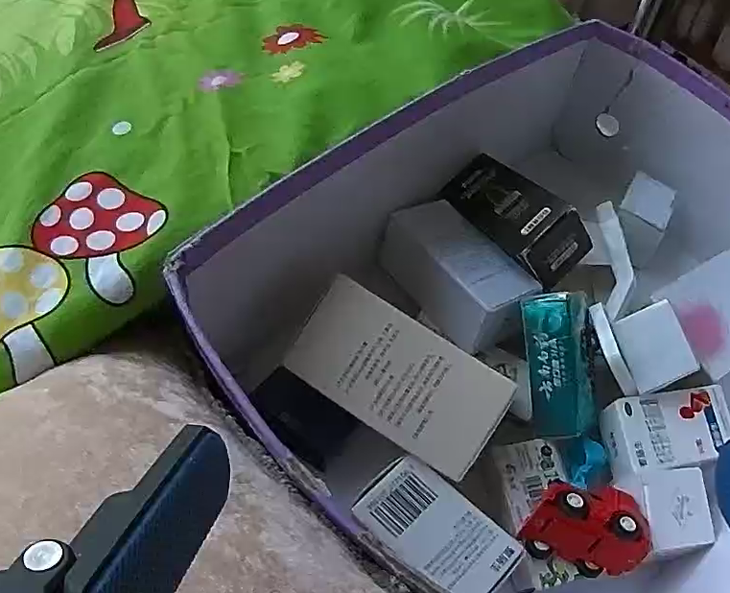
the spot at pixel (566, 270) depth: 307 millimeters
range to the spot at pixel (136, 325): 231 millimeters
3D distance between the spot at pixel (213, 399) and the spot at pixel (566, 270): 195 millimeters
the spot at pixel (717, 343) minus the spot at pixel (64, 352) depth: 86 millimeters
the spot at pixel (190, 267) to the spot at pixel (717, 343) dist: 281 millimeters
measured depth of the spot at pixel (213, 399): 224 millimeters
